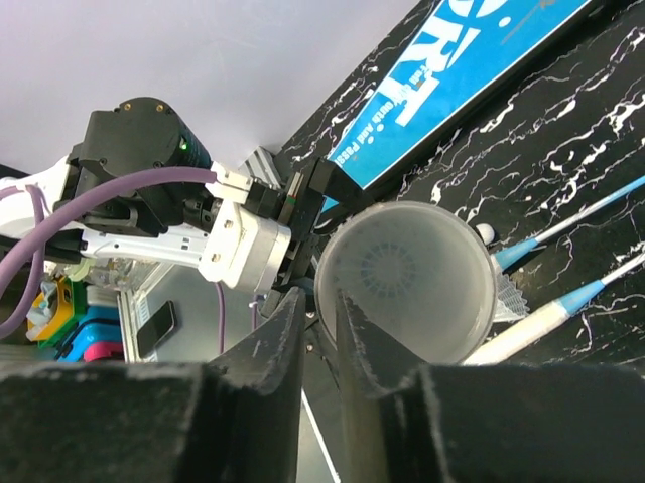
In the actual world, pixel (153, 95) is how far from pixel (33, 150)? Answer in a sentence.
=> A string stretched from pixel (153, 95) to pixel (33, 150) would measure 22.3 centimetres.
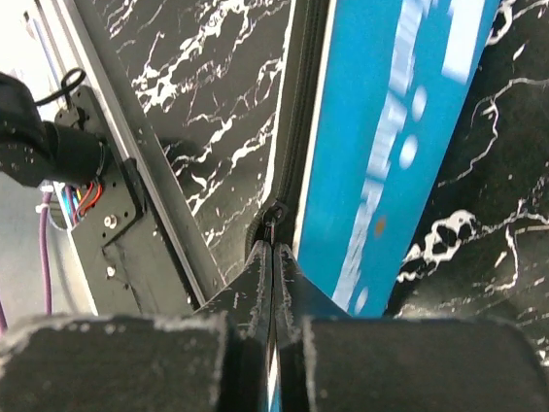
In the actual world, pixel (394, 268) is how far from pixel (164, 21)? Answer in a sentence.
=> A string stretched from pixel (394, 268) to pixel (164, 21) would measure 36.0 centimetres.
